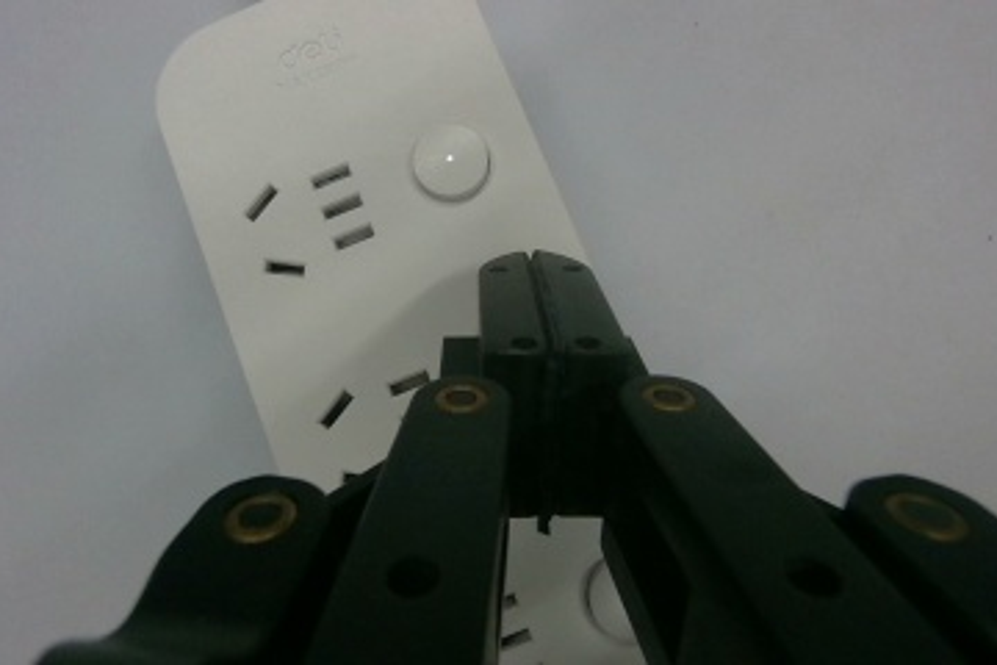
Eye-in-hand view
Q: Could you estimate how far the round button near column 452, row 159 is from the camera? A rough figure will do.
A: Approximately 0.12 meters.
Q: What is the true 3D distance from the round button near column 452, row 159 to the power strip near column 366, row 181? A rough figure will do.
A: roughly 0.02 meters
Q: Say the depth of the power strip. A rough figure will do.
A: The camera is 0.12 meters from the power strip.
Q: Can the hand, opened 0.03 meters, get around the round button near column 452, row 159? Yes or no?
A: yes
